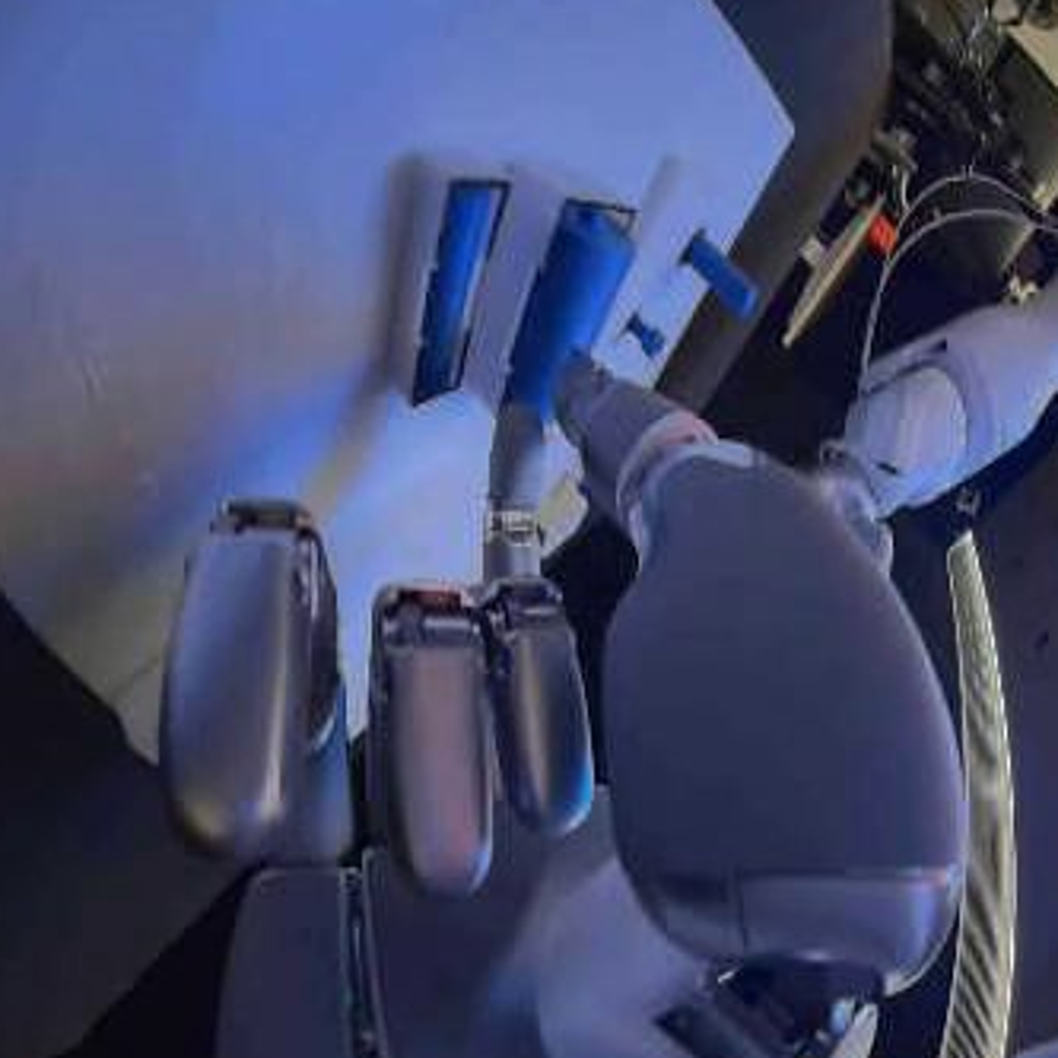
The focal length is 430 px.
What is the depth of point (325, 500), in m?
0.128
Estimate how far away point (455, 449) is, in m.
0.178
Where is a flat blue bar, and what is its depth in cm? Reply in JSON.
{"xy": [455, 290], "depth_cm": 10.3}
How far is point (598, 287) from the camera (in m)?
0.120
